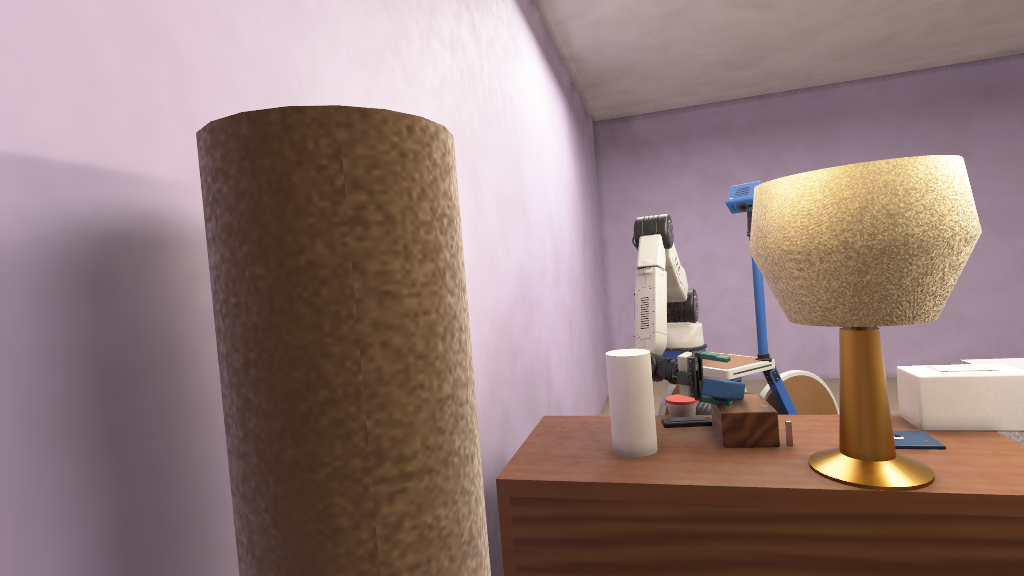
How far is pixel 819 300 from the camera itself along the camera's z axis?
101.2 cm

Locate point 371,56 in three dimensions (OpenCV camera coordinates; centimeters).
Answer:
(-30.0, -49.5, 111.7)

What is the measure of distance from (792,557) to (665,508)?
0.840 ft

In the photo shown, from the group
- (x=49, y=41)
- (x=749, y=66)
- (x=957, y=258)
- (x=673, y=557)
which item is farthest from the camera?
(x=749, y=66)

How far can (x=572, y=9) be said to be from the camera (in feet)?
9.665

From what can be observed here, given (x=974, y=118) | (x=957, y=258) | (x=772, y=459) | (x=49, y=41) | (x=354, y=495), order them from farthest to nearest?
(x=974, y=118) > (x=772, y=459) > (x=957, y=258) > (x=49, y=41) > (x=354, y=495)

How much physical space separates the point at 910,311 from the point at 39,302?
1.262 metres

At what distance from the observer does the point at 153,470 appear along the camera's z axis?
585 mm

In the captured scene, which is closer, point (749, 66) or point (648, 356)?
point (648, 356)

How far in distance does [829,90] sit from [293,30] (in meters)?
5.144

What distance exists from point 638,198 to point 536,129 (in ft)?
8.996

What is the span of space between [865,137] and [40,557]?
18.613 feet

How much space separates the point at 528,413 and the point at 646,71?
301.8cm

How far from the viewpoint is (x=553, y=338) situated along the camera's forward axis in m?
2.701

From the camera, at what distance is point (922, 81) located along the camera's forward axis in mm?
4477

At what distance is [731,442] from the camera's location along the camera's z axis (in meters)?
1.290

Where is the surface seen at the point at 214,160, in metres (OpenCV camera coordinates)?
(-0.263, -0.113, 0.461)

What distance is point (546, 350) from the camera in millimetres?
2526

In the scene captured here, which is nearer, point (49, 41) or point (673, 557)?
point (49, 41)

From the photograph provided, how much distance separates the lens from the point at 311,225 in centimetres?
44.3

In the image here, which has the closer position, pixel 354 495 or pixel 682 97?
pixel 354 495

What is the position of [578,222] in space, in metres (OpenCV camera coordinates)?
(0.489, -0.482, 3.843)

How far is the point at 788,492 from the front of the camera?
3.444 ft
